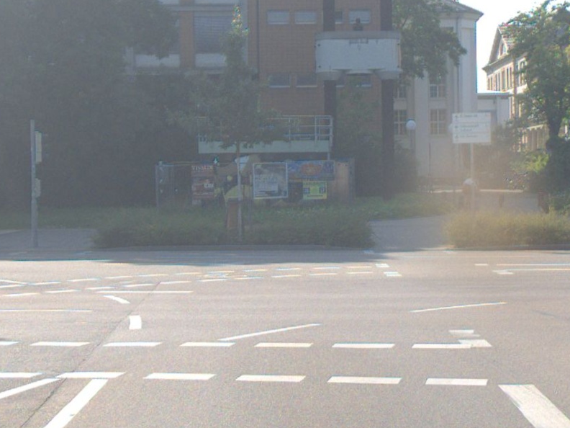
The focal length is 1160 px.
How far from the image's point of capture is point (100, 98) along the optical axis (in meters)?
45.0

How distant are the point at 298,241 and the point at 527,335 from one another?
68.2 ft

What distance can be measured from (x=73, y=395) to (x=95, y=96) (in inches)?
1813

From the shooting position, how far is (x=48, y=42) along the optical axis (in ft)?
146

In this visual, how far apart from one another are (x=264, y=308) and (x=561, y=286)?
4.72m

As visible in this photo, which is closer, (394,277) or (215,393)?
(215,393)

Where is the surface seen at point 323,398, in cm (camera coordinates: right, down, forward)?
(26, 117, 786)

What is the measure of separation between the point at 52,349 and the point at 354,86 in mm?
47395

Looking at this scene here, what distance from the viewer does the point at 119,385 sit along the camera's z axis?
27.8 feet

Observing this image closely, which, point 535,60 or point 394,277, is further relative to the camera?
point 535,60

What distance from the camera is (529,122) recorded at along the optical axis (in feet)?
228

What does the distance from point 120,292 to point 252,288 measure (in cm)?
198

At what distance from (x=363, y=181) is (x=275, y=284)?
33.6 m

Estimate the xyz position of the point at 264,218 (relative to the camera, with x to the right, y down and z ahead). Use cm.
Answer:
(-67, 14, 3908)

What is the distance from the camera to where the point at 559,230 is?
96.8 ft

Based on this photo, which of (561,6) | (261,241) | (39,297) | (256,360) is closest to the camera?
(256,360)

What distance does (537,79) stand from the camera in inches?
2687

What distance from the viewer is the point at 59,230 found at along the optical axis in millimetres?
39815

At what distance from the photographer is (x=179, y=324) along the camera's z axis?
41.0 feet

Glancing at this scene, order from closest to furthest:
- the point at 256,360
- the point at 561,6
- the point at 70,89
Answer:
the point at 256,360 → the point at 70,89 → the point at 561,6

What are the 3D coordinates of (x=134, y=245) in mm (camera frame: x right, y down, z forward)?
(-4163, 813, 32462)

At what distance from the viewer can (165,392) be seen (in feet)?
27.1

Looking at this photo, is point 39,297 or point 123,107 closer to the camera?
point 39,297
